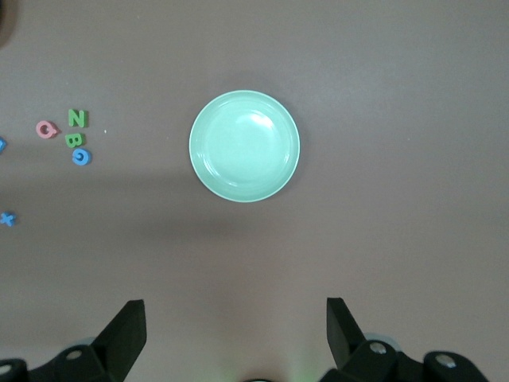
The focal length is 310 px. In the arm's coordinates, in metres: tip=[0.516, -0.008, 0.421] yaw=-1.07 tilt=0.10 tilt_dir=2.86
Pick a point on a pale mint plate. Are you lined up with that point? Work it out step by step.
Pale mint plate: pixel (244, 143)
Where the gripper would land: (264, 182)
Error right in the picture ≈ -0.036 m
Error up in the picture ≈ 0.071 m
Picture right, in the arm's axes = (cos(yaw), sin(yaw)) = (cos(-1.07), sin(-1.07)) = (0.480, -0.877)
Picture up, in the arm's axes = (-sin(yaw), cos(yaw)) = (0.877, 0.480)
Move = error right × picture right + error up × picture up = -0.036 × (0.480, -0.877) + 0.071 × (0.877, 0.480) = (0.045, 0.066) m
Goal = tip + move = (0.516, -0.008) + (0.045, 0.066) = (0.561, 0.058) m
Length of the move = √(0.045² + 0.066²) = 0.080 m
Lined up (within 0.02 m)? 0.080 ≥ 0.02, so no
